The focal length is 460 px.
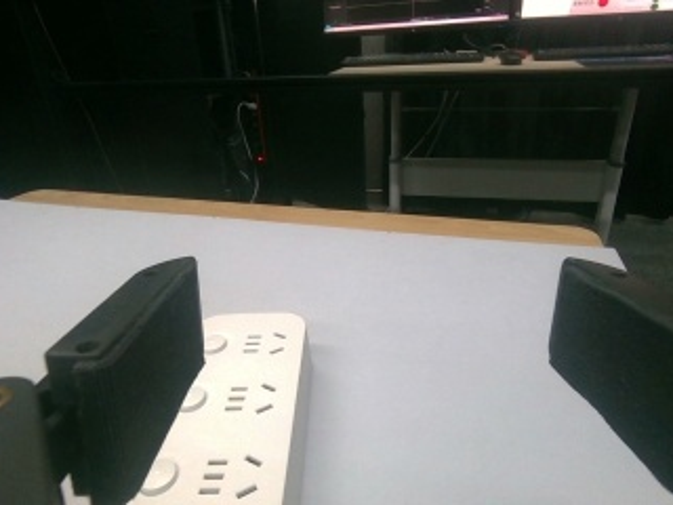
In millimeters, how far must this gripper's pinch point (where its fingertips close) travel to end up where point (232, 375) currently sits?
145

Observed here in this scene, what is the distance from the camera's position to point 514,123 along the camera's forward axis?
75.68 inches

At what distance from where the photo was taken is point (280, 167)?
7.201 feet

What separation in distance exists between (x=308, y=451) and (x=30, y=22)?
117.0 cm

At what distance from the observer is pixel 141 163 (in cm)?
140.3

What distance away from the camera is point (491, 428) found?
0.754 feet

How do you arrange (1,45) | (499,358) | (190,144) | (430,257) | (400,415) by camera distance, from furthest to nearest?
(190,144) > (1,45) > (430,257) > (499,358) > (400,415)

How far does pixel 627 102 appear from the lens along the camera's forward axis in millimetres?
1456

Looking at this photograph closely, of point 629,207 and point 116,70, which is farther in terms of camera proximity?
point 629,207

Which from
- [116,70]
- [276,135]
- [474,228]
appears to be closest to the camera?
[474,228]

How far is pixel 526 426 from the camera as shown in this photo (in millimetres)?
230

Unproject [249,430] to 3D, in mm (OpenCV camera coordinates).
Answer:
(-38, 78, 199)

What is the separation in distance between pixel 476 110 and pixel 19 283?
74.82 inches

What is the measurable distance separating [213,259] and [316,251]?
9.4 cm

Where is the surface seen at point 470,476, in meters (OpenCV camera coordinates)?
(0.060, 0.100, 0.205)

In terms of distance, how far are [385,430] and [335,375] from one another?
48 mm

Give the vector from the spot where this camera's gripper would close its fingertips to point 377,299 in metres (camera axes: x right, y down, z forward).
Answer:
(0.024, 0.029, 0.229)

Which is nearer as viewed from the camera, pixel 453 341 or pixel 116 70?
pixel 453 341

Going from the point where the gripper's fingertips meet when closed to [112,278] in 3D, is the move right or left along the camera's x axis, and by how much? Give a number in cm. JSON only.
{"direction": "left", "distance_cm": 19.7}

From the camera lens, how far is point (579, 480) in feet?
0.661

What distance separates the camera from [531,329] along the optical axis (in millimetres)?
301

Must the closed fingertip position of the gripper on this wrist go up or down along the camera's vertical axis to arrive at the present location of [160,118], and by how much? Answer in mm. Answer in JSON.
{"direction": "up", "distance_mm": 434}

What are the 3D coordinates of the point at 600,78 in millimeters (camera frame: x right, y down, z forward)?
(529, -348, 924)

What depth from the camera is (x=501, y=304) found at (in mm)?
329

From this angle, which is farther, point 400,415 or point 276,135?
point 276,135

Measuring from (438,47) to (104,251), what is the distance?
57.72 inches

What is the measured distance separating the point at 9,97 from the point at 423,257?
1.029 metres
